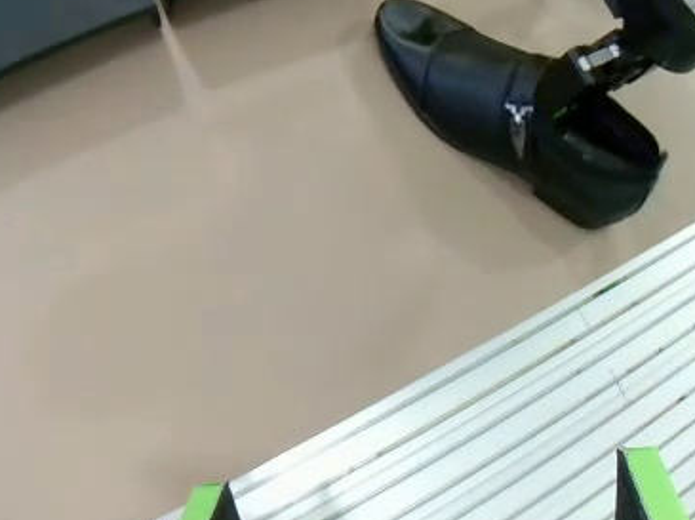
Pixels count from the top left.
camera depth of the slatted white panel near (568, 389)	68.1 cm.
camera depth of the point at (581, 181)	50.5 cm.
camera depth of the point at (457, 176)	57.0 cm.
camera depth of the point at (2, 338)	48.3 cm.
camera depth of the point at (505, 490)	64.6 cm.
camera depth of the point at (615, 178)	49.8 cm.
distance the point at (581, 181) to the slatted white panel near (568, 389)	26.7 cm.
